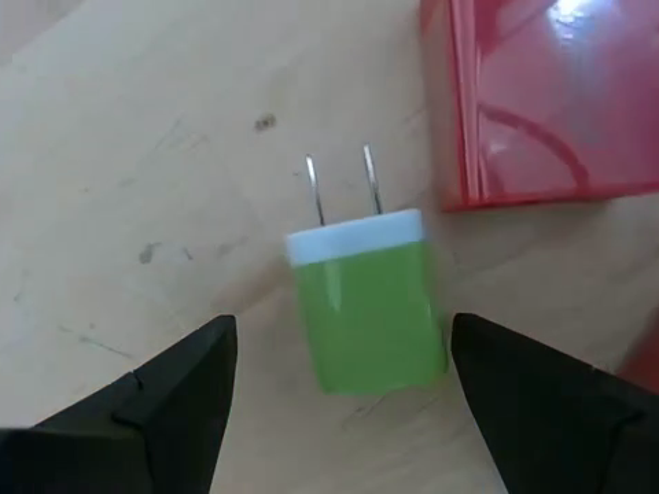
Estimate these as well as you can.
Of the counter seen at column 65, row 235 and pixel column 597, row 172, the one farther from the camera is the counter seen at column 65, row 235.
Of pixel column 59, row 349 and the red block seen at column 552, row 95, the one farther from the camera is pixel column 59, row 349.
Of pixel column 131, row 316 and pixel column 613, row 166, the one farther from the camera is pixel column 131, row 316.
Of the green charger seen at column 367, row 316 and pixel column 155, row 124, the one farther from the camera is pixel column 155, row 124.
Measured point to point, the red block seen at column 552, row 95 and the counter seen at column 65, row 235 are 12.6cm apart.
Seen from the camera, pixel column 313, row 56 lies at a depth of 12.0cm.
